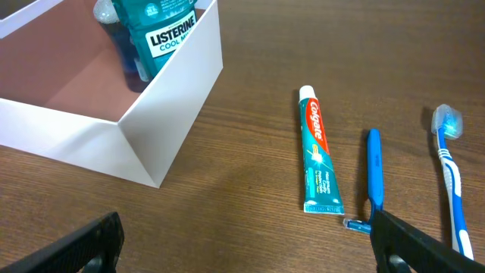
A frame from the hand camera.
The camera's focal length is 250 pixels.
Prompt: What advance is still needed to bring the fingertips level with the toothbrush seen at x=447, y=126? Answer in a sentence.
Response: Counting only the direction the gripper points, the toothbrush seen at x=447, y=126 is ahead of the jaw tips by 16.1 centimetres.

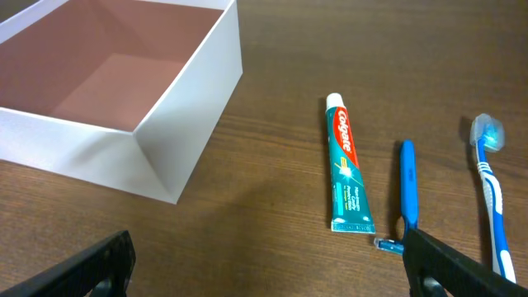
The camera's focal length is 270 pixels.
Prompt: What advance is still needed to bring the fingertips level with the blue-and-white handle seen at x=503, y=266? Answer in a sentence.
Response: Counting only the direction the gripper points, the blue-and-white handle seen at x=503, y=266 is ahead of the jaw tips by 6.3 centimetres.

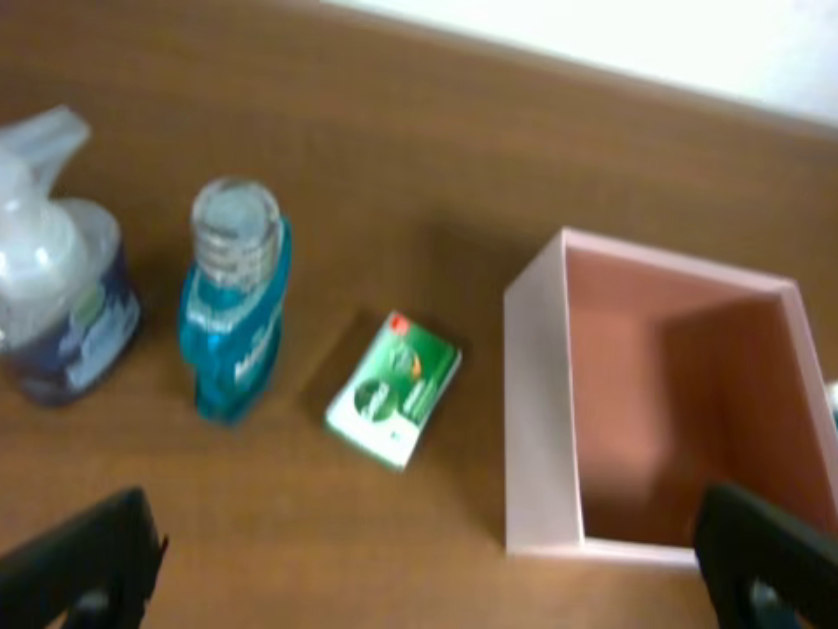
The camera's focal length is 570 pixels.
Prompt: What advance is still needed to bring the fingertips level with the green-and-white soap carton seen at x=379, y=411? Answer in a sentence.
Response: Counting only the direction the gripper points, the green-and-white soap carton seen at x=379, y=411 is ahead of the jaw tips by 21.4 centimetres.

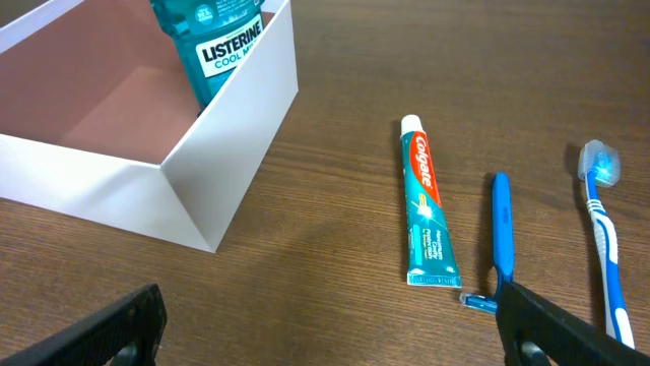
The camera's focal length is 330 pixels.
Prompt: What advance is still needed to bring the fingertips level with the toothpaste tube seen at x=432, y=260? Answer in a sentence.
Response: Counting only the direction the gripper points, the toothpaste tube seen at x=432, y=260 is ahead of the jaw tips by 10.0 centimetres.

